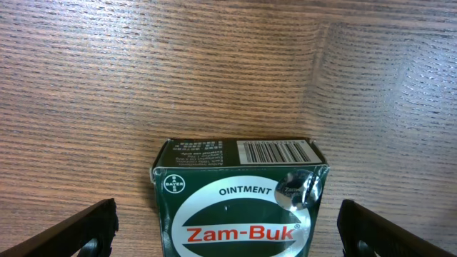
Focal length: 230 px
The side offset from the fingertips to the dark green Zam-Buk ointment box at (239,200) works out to 0.005 m right.
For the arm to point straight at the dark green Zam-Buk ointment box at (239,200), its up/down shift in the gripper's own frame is 0.010 m up.
